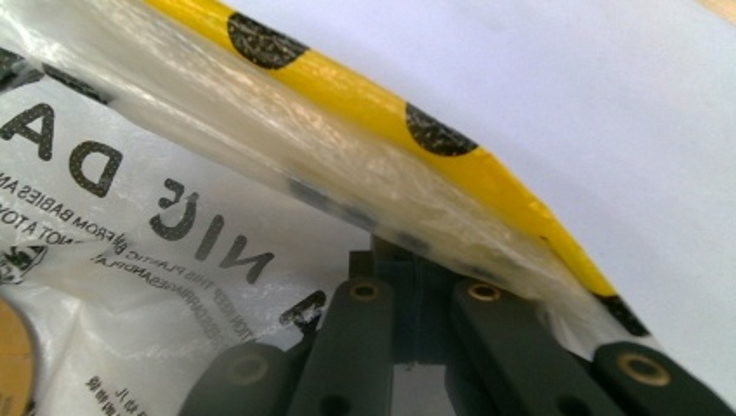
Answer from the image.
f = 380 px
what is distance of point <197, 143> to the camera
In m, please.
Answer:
Around 0.094 m.
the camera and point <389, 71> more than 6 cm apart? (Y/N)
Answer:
Y
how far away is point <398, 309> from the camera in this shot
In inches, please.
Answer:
About 3.2 in.
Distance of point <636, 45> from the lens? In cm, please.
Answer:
13.2 cm from the camera.
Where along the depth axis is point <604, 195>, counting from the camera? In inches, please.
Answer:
Estimated at 4.6 in.
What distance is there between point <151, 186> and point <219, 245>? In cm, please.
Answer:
Straight line: 2.2 cm.
